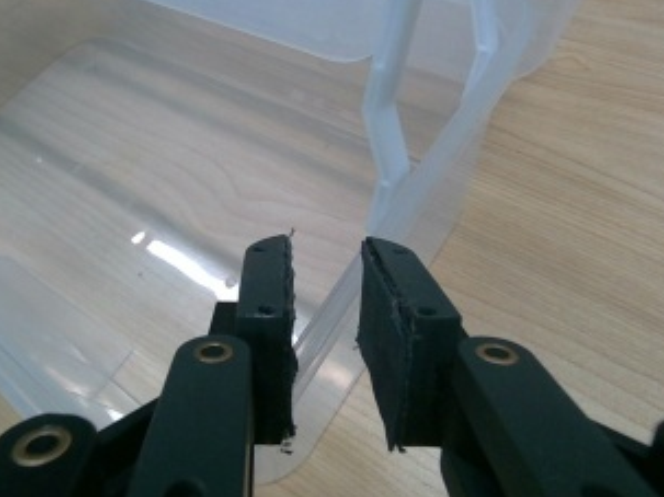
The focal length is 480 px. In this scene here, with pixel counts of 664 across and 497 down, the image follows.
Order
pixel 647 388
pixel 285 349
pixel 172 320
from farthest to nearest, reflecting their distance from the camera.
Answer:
pixel 172 320, pixel 647 388, pixel 285 349

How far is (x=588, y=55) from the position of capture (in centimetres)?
27.9

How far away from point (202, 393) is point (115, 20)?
1.231ft

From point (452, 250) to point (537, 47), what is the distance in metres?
0.14

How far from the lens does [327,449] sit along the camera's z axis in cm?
18.6

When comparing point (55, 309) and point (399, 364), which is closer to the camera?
point (399, 364)

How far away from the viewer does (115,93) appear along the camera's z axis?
0.994ft

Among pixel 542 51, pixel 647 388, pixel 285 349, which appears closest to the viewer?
pixel 285 349

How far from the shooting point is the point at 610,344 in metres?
0.20

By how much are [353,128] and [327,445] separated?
16.7 centimetres

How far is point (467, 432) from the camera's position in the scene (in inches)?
2.82

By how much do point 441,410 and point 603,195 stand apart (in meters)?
0.19

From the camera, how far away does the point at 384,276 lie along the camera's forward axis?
9.3cm

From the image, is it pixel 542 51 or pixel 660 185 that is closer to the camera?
pixel 660 185

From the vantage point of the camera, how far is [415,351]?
77mm

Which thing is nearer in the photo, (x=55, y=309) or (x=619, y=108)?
(x=55, y=309)

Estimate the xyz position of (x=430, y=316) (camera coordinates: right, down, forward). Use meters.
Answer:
(0.015, 0.011, 0.077)

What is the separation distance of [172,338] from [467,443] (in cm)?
16.9

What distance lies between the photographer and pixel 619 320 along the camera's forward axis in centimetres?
20.4

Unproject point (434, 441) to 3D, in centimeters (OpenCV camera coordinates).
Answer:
(1.7, 3.3, 8.3)

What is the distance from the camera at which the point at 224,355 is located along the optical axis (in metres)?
0.07

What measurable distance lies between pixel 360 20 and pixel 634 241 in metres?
0.20

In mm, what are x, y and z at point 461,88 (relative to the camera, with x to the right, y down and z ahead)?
(72, -90, 276)
